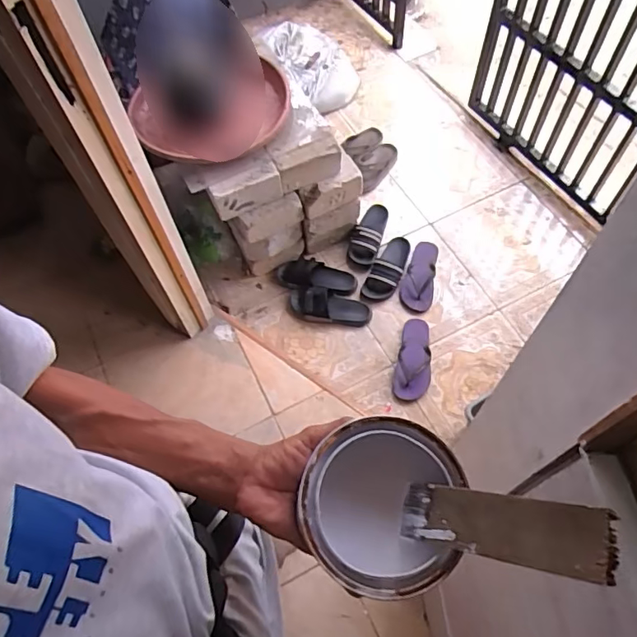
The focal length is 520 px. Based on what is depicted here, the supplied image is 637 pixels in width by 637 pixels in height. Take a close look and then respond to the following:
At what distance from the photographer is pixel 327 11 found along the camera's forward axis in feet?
8.141

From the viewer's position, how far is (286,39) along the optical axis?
220.4 centimetres

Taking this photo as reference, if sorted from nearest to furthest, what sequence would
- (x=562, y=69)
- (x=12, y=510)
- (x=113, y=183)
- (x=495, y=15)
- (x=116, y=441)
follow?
(x=12, y=510), (x=116, y=441), (x=113, y=183), (x=562, y=69), (x=495, y=15)

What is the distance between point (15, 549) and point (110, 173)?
0.923 metres

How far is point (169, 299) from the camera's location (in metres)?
1.423

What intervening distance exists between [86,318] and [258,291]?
0.562m

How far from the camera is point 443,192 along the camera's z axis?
190.1cm

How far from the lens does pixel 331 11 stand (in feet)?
8.084

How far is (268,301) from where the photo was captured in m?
1.733

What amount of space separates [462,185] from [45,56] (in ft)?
4.776

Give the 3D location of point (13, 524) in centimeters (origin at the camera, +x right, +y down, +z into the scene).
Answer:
(-13.4, 9.0, 22.9)

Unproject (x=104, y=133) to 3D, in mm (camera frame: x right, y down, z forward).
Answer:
(-391, -337, 951)

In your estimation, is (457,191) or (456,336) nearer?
(456,336)

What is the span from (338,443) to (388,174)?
5.729 feet

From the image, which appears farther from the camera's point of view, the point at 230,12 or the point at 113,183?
the point at 230,12

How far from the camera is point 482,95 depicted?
195.9 centimetres

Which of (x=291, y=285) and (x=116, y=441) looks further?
(x=291, y=285)

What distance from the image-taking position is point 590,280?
1.229 ft

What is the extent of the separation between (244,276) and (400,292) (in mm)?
529

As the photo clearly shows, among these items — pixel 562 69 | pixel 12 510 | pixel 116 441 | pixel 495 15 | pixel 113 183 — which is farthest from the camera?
pixel 495 15

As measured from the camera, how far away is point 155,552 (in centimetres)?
32.3

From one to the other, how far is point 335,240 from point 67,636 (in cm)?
161.8

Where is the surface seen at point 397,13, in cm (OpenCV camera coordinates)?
(35.8, -138.7, 237.3)
